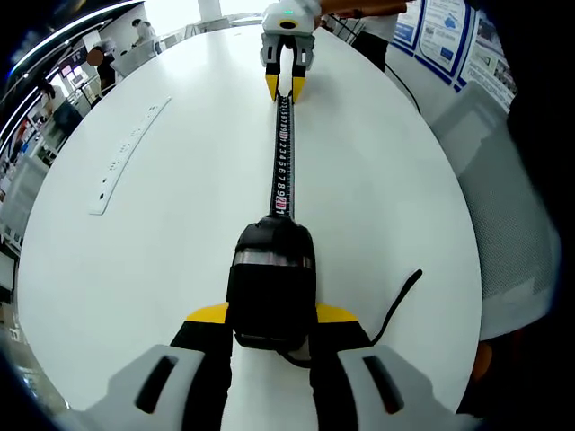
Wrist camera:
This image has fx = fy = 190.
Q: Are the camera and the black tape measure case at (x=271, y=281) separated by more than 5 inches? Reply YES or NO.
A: NO.
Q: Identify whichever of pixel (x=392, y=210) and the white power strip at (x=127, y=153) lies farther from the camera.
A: white power strip at (x=127, y=153)
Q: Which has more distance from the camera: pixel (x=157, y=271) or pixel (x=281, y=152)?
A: pixel (x=281, y=152)
